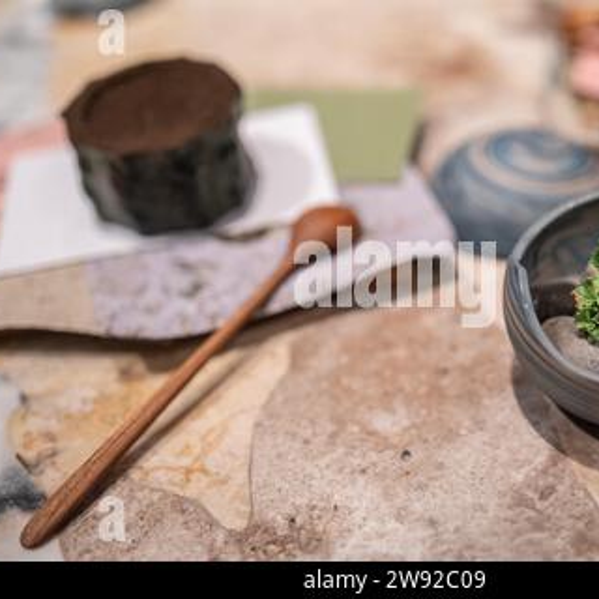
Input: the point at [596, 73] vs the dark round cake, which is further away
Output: The point at [596, 73]
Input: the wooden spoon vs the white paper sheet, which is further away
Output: The white paper sheet
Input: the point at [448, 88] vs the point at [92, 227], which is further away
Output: The point at [448, 88]
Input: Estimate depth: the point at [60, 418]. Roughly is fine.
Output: 467 mm
